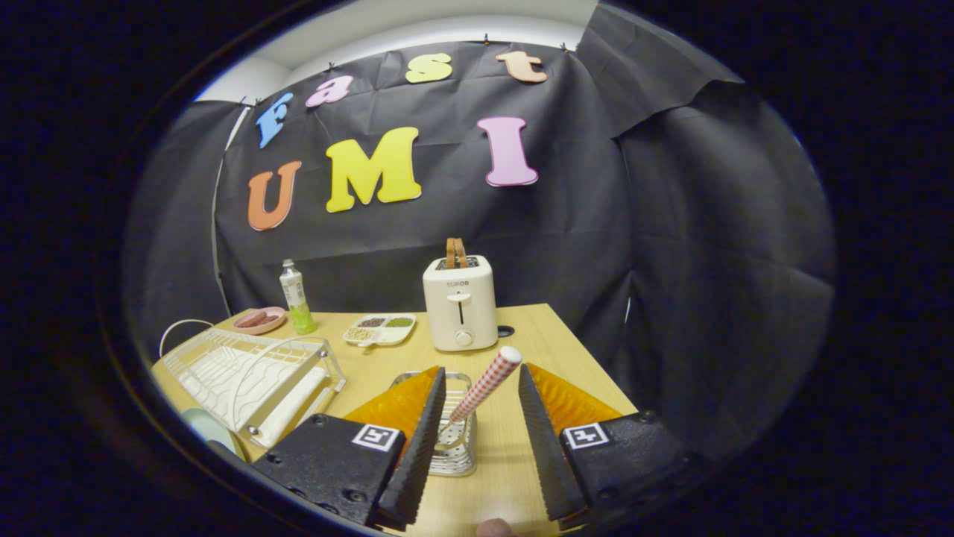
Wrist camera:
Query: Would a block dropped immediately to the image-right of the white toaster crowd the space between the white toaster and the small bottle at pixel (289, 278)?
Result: No
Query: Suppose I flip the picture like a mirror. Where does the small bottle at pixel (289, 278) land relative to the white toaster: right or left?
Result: Right
